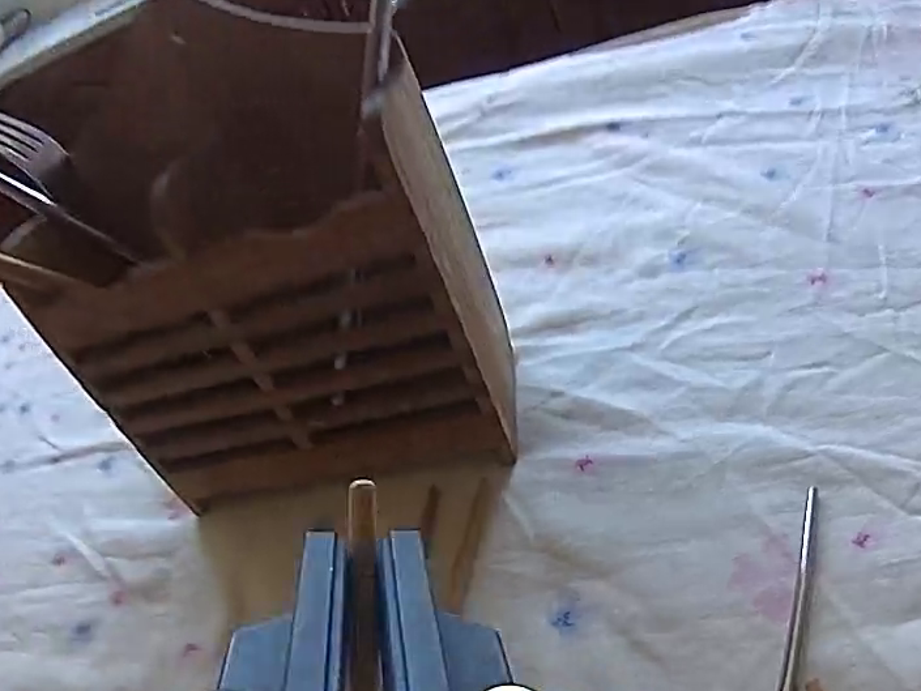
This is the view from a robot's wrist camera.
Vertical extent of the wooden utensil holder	5 in.
